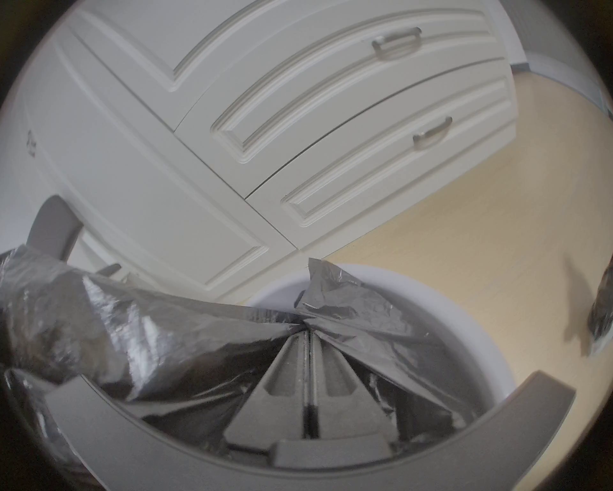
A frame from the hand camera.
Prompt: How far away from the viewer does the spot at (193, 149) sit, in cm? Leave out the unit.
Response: 22.8

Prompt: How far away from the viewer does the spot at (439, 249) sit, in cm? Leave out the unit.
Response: 28.1

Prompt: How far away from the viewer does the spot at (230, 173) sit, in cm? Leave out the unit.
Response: 26.9

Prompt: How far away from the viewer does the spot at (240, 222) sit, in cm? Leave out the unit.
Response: 34.4

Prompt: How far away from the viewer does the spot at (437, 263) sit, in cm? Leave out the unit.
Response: 27.0

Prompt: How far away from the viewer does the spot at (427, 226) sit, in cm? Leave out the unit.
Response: 32.3

